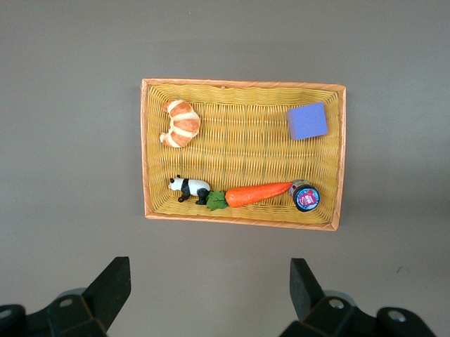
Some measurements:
Input: Using the camera on the wrist, should the hand be nudged up or down to point right at the croissant?
Output: up
Input: Using the camera on the wrist, should the hand be nudged up or down to point right at the basket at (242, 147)?
Output: up
Input: Find the distance between the panda toy and the camera. [centimeters] Number only.
Output: 58.3
Input: Where does the panda toy sit, left or right, with respect to the gripper?
Output: left
Input: left or right of the jaws: the basket
Output: right
Input: Compute the distance along the gripper's forward axis from the finger tips to the basket. [centimeters] Number only.
Output: 43.9
Input: Teleop check — nudging the hand 20 centimetres forward, would it still be short of the croissant? Write 1 for yes and 0 for no.
Output: 1
Input: On which side, left or right, of the fingers is the croissant?
Output: left
